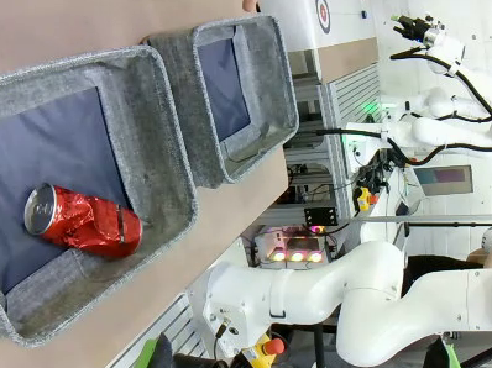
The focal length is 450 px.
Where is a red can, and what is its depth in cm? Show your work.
Location: (97, 226)
Endpoints: (76, 248), (90, 196)
Size in the image = sqrt((90 - 76)**2 + (248 - 196)**2) = 54 px
Actual size ~ 5.9 cm
Distance from the camera = focal length * actual size / size in the image = 450 * 5.9 / 54 = 49.2 cm
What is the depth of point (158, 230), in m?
0.56
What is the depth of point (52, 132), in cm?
48.5
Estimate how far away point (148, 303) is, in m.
0.68
